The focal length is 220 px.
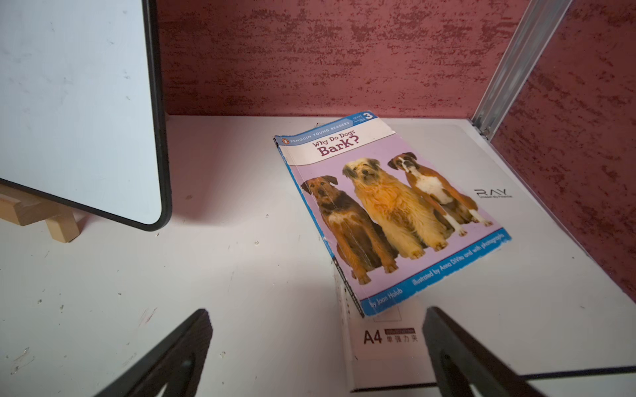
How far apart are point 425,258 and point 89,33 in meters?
0.279

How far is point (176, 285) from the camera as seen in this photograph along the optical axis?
0.198 m

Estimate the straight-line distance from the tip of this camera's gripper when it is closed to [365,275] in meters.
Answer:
0.091

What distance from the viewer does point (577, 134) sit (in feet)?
0.930

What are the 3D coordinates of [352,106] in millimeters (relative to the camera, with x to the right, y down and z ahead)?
(73, -158, 428)

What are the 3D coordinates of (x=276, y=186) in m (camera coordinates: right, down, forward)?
(-0.047, -0.009, 0.281)

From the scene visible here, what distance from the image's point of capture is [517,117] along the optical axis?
37.3 centimetres

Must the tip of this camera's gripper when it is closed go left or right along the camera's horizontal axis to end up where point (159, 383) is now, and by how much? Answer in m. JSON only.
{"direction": "left", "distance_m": 0.047}

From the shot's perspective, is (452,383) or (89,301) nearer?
(452,383)

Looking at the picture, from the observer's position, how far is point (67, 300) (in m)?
0.189

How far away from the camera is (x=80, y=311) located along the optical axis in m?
0.184

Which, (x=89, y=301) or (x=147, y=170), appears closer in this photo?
(x=147, y=170)

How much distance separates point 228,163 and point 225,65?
187 millimetres

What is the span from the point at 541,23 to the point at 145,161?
0.516 m

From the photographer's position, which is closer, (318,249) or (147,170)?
(147,170)

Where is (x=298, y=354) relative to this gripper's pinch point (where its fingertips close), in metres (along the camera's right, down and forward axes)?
(-0.012, 0.059, 0.068)

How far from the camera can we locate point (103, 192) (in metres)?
0.178

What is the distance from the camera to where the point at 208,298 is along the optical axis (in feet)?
0.625

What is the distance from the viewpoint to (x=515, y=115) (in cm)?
37.6

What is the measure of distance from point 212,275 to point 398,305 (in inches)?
6.36

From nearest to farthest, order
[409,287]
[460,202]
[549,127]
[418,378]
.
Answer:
[418,378] → [409,287] → [460,202] → [549,127]

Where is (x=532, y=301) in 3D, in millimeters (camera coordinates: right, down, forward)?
(172, 79, 175)

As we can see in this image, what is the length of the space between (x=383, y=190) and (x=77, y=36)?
0.860ft

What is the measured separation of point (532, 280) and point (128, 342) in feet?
1.073

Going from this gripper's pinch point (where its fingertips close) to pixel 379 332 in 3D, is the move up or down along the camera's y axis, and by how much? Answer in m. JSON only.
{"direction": "down", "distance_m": 0.039}

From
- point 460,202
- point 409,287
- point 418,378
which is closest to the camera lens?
point 418,378

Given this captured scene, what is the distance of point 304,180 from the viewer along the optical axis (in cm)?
24.6
